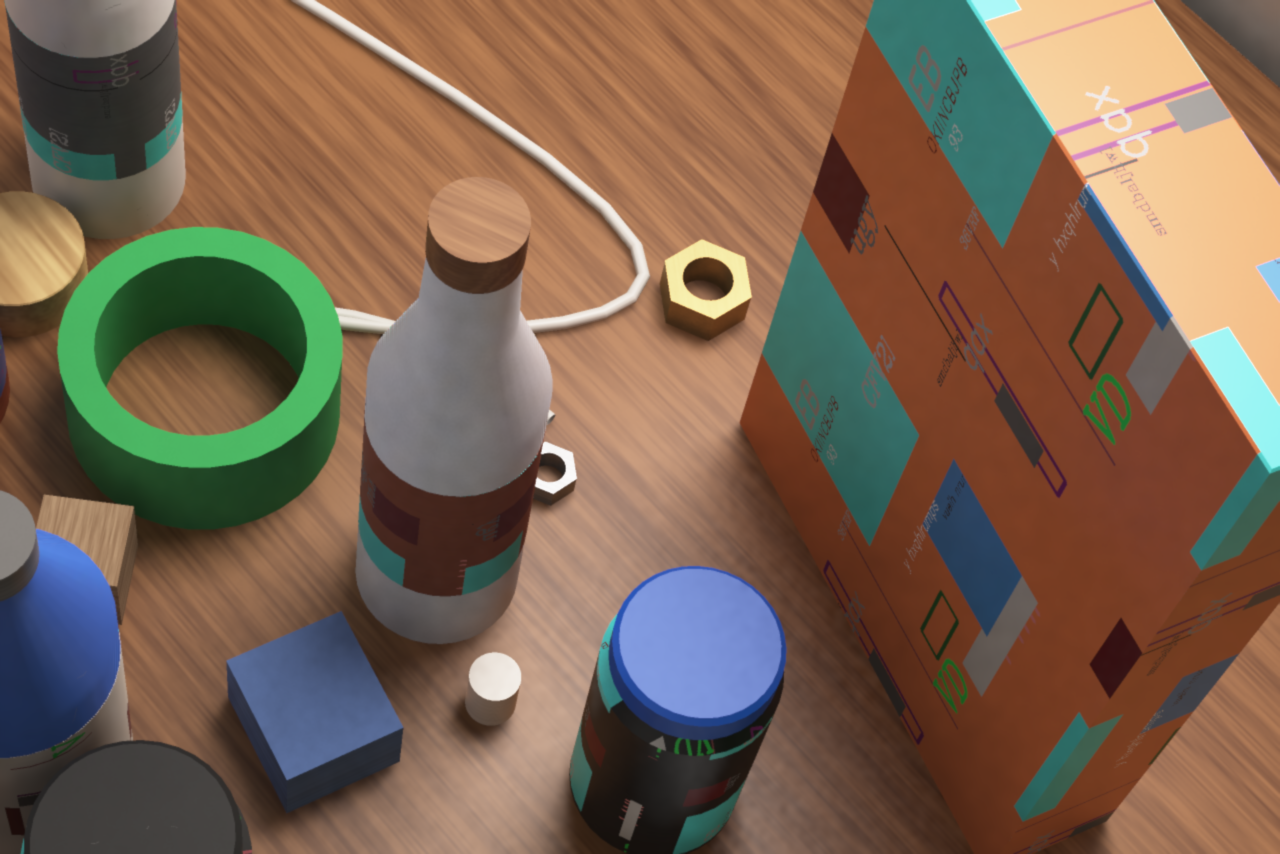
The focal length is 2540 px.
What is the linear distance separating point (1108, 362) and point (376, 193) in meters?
0.400

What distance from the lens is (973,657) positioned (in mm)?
852

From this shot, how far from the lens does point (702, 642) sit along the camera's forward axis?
2.631ft

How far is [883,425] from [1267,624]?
20.8cm

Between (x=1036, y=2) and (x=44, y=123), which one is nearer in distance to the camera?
(x=1036, y=2)

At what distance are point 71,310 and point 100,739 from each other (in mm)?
195

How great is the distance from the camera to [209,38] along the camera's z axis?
1044 mm

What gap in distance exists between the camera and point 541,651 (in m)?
0.927

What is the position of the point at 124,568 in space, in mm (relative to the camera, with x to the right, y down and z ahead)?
(-182, 50, 897)

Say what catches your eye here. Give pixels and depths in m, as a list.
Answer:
- nut (566, 469): 0.953 m

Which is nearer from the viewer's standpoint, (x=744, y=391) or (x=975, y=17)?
(x=975, y=17)

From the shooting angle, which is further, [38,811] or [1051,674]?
[1051,674]

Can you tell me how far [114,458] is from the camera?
2.961 feet

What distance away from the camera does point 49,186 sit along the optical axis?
97.0 cm

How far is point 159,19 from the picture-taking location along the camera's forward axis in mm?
896

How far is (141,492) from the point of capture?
91.5 cm

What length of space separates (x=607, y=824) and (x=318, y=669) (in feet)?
0.372

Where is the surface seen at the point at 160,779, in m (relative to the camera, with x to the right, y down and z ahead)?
(-0.144, 0.106, 0.759)
